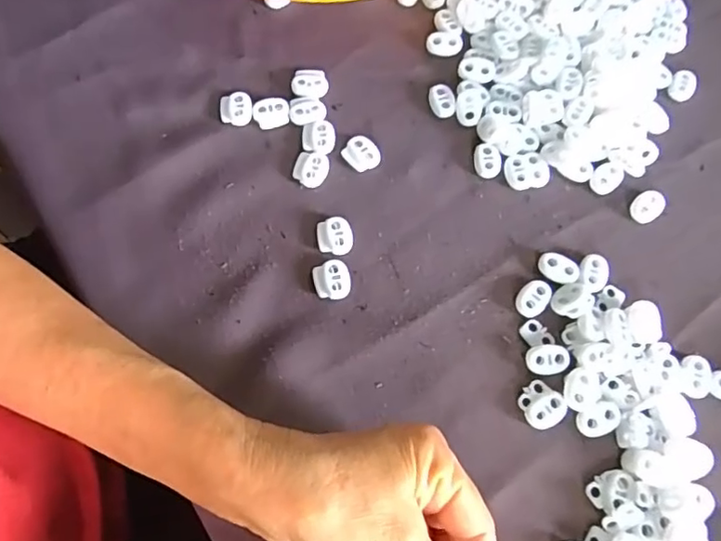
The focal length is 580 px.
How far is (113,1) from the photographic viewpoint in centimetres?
37.5

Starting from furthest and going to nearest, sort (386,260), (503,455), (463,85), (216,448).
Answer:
(463,85) → (386,260) → (503,455) → (216,448)

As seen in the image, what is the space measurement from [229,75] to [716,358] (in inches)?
12.72

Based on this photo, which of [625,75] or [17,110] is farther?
[625,75]

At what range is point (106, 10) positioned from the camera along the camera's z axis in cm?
37.2

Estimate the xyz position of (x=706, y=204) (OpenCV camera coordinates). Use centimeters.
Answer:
(20.8, -4.0, 36.1)

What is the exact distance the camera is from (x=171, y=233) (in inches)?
12.52

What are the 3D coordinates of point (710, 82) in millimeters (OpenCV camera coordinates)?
(227, -122, 390)

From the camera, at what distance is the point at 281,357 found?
0.294 meters

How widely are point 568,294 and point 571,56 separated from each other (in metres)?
0.157

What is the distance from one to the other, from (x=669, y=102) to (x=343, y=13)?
0.220m

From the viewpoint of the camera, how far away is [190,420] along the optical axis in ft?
0.703

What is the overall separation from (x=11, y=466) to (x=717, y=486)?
0.341 meters

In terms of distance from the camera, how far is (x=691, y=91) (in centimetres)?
38.6

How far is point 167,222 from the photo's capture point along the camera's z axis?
12.59 inches

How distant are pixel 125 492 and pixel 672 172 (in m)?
0.376

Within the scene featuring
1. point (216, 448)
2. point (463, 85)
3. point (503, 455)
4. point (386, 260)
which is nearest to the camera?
point (216, 448)

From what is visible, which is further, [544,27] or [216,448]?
[544,27]

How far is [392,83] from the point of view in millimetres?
370

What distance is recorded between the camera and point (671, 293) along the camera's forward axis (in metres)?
0.334

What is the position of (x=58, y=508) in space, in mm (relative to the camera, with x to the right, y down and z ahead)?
(-154, 122, 286)

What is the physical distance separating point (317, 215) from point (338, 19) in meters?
0.150
